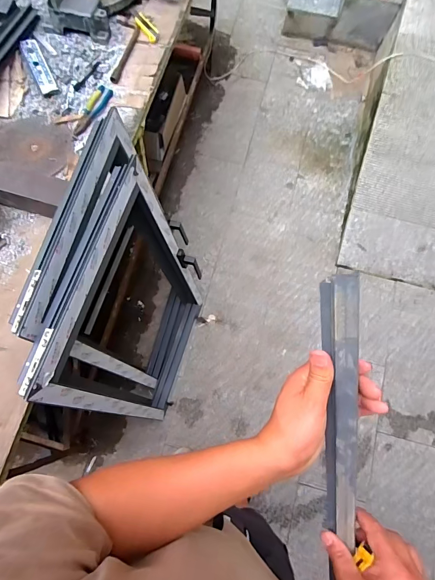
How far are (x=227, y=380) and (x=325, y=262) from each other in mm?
754

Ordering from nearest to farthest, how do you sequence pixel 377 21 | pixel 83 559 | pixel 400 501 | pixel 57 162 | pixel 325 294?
pixel 83 559, pixel 325 294, pixel 57 162, pixel 400 501, pixel 377 21

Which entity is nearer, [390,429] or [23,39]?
[23,39]

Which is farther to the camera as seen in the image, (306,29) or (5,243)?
(306,29)

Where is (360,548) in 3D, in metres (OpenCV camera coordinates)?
(0.183, 0.333, 0.420)

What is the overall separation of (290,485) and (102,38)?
179.2 cm

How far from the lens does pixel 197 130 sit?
75.55 inches

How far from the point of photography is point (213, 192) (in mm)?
1824

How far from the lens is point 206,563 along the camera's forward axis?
0.339 metres

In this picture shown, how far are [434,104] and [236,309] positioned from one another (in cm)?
140.0

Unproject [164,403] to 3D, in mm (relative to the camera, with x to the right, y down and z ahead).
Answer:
(-233, 498, 1430)

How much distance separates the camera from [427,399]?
4.986ft

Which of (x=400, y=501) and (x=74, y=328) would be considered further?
(x=400, y=501)

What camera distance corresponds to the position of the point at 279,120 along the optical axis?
2.003 meters

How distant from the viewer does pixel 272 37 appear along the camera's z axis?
87.45 inches

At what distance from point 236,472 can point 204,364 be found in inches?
45.97

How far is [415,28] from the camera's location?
187.5 centimetres

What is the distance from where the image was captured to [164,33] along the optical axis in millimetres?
1217

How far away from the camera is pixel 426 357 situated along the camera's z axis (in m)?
1.586

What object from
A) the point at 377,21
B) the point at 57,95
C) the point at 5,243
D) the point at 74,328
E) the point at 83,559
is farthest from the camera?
the point at 377,21

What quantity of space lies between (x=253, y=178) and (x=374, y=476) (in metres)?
1.518

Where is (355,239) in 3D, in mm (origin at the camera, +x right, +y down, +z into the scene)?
(669, -232, 1731)

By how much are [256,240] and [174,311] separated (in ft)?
1.796
